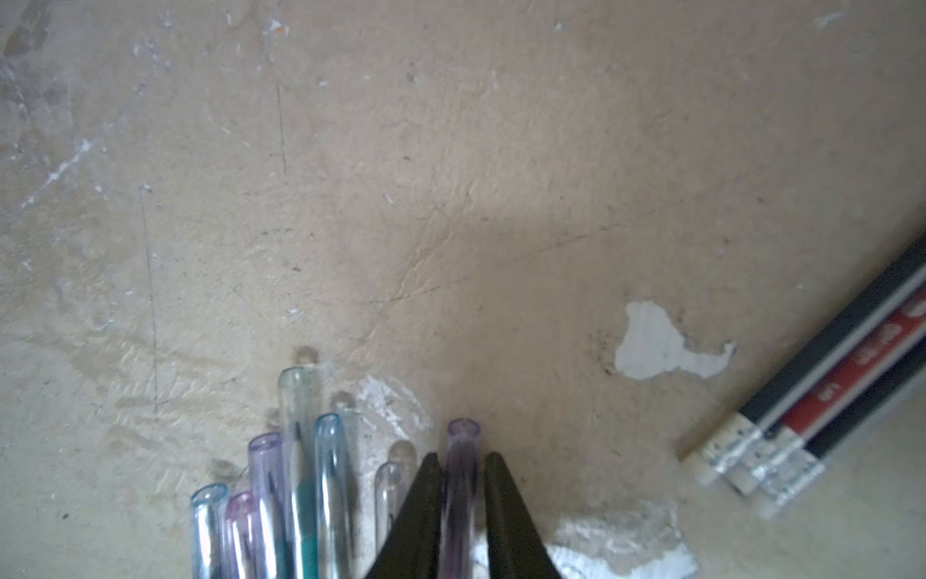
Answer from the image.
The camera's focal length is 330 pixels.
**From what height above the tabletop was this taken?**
approximately 0.096 metres

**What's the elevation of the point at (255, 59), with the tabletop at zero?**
approximately 0.000 metres

